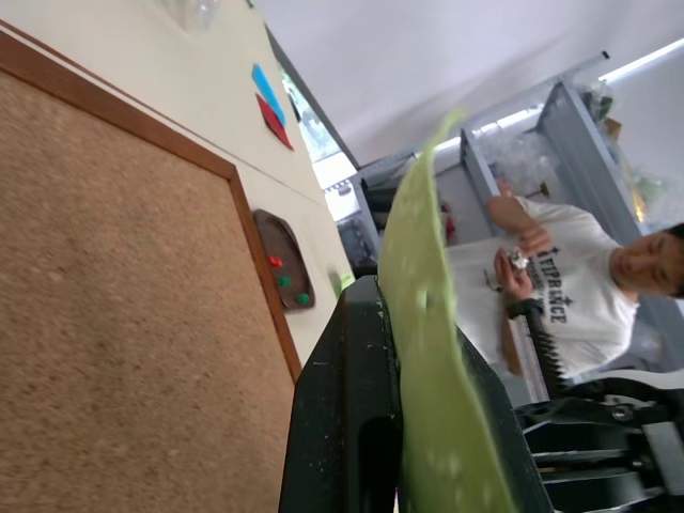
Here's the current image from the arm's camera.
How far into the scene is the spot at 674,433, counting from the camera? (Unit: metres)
0.147 m

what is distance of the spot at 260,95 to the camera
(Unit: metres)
0.536 m

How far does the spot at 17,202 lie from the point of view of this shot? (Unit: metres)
0.136 m

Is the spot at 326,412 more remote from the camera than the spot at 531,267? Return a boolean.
false

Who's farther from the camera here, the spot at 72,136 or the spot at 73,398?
the spot at 72,136

